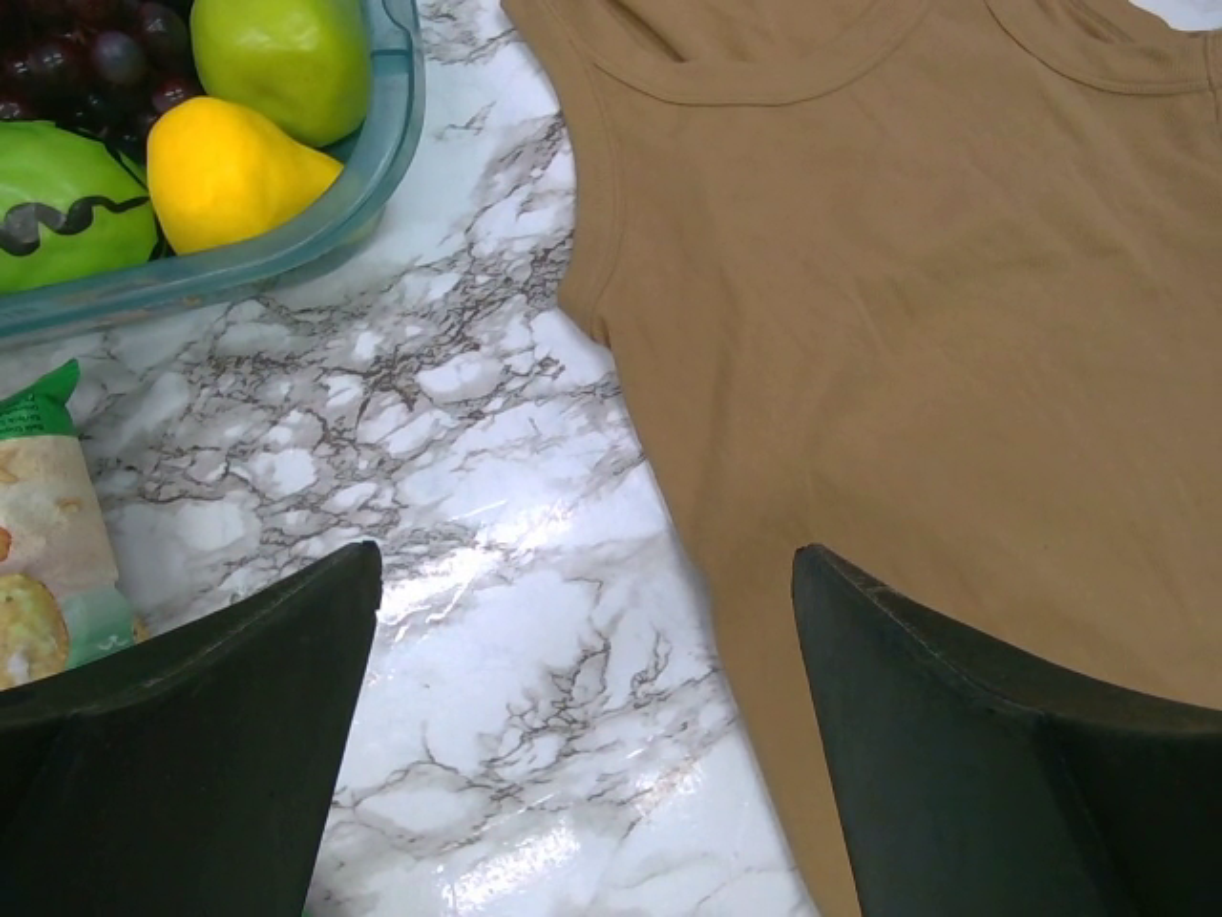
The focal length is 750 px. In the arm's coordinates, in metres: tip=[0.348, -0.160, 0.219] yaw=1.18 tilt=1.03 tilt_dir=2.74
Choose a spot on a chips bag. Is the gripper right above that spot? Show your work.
Chips bag: at (65, 616)
Spot straight below the gripper: (594, 576)
Error right in the image ~ -0.194 m
Error up in the image ~ -0.015 m
Image right, in the arm's axes = (cos(yaw), sin(yaw)) = (cos(1.18), sin(1.18)) = (0.381, 0.925)
Image up, in the arm's axes = (-sin(yaw), cos(yaw)) = (-0.925, 0.381)
Move = error right * image right + error up * image up = -0.194 * (0.381, 0.925) + (-0.015) * (-0.925, 0.381) = (-0.060, -0.185) m
Goal = tip + move = (0.348, -0.160) + (-0.060, -0.185) = (0.288, -0.345) m
Length of the move = sqrt((-0.060)**2 + (-0.185)**2) = 0.194 m
Lined up (within 0.02 m)? 0.194 >= 0.02, so no
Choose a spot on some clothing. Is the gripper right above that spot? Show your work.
Clothing: at (898, 268)
Spot straight below the gripper: (594, 576)
Error right in the image ~ 0.147 m
Error up in the image ~ 0.147 m
Image right, in the arm's axes = (cos(yaw), sin(yaw)) = (cos(1.18), sin(1.18)) = (0.381, 0.925)
Image up, in the arm's axes = (-sin(yaw), cos(yaw)) = (-0.925, 0.381)
Move = error right * image right + error up * image up = 0.147 * (0.381, 0.925) + 0.147 * (-0.925, 0.381) = (-0.080, 0.192) m
Goal = tip + move = (0.348, -0.160) + (-0.080, 0.192) = (0.268, 0.032) m
Length of the move = sqrt((-0.080)**2 + 0.192**2) = 0.208 m
Lined up (within 0.02 m)? 0.208 >= 0.02, so no
